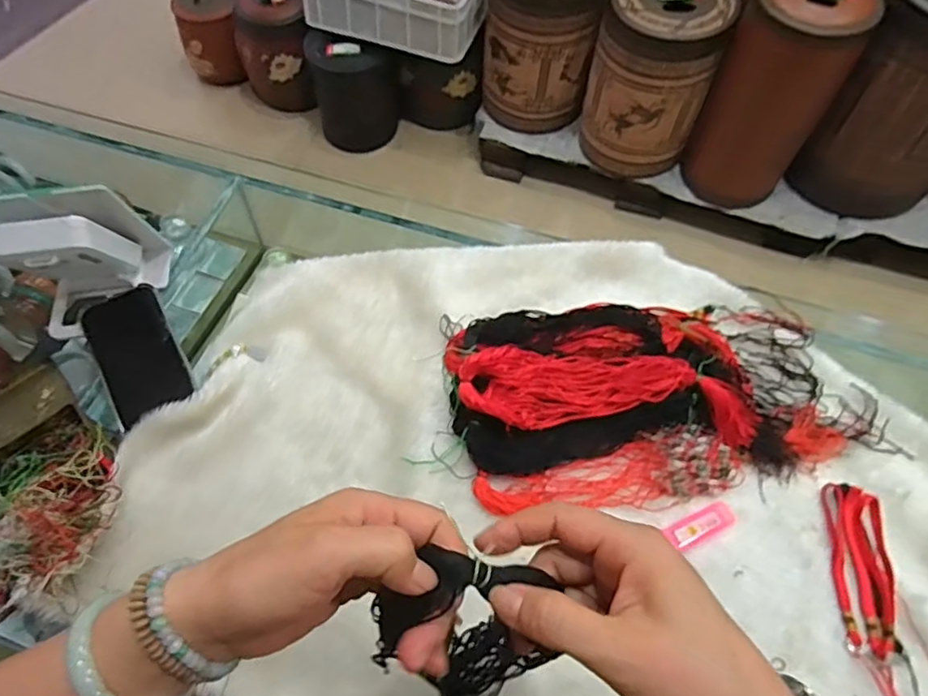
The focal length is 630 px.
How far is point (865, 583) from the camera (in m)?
0.52
